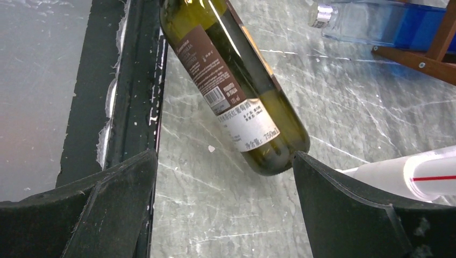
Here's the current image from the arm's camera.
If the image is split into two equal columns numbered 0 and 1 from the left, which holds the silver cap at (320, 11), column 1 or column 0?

Column 1

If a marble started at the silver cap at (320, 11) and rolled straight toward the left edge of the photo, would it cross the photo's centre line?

Yes

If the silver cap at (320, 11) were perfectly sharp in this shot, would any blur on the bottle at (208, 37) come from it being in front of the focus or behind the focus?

In front of the focus

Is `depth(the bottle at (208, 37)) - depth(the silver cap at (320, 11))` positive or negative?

Negative

